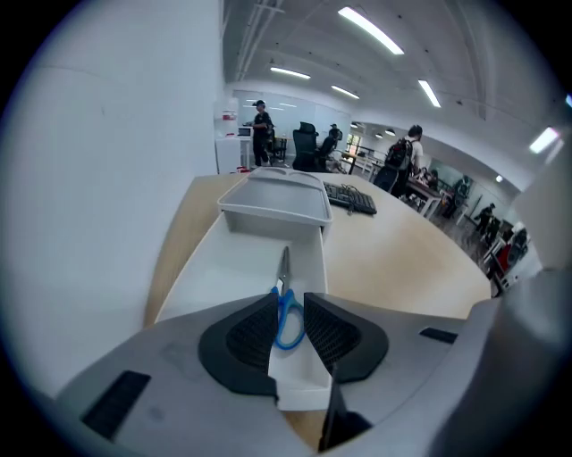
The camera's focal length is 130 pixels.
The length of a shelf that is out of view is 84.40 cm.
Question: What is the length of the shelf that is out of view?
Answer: 84.40 cm

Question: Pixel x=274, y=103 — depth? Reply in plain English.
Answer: The camera sees pixel x=274, y=103 at a depth of 341.4 cm.

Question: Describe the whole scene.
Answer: A gripper with two black fingers reaches towards a pair of scissors in an open white box on a wooden table, with a black keyboard further back. Behind the table is a bright indoor room with desks, chairs and several people. The view is rounded and dark at the corners, as if through a wide-angle lens.

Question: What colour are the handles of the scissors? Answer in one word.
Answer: Blue

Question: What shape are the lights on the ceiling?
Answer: They are long, thin, straight strips.

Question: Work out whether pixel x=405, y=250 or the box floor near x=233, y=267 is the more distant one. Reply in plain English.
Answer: Of pixel x=405, y=250 and the box floor near x=233, y=267, the one sitting further away is pixel x=405, y=250.

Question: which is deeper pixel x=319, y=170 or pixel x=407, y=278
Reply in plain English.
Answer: Comparing pixel x=319, y=170 with pixel x=407, y=278, the object at greater depth is pixel x=319, y=170.

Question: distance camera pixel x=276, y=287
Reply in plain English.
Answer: Looking through the camera, pixel x=276, y=287 is about 18.0 cm away.

